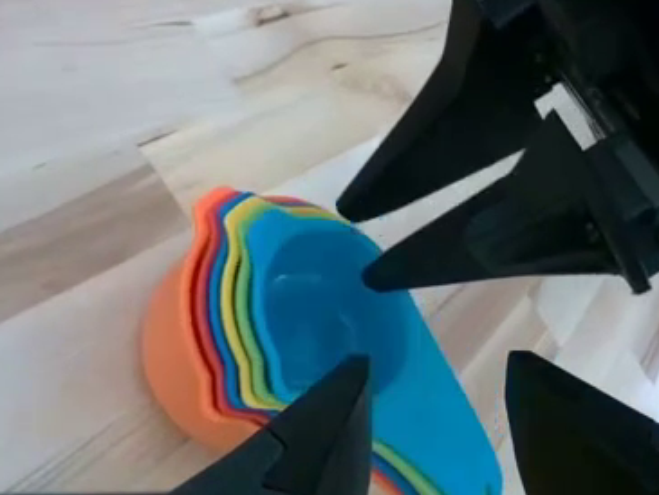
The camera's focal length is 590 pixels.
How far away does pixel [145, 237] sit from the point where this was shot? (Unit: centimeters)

Maybe 22.8 cm.

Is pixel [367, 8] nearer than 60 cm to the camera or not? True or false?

true

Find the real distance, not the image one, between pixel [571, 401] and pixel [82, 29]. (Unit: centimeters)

24.1 cm

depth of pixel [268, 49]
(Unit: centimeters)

I'd estimate 31.0 cm.

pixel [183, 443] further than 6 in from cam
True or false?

true

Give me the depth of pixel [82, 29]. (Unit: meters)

It's about 0.248 m away.

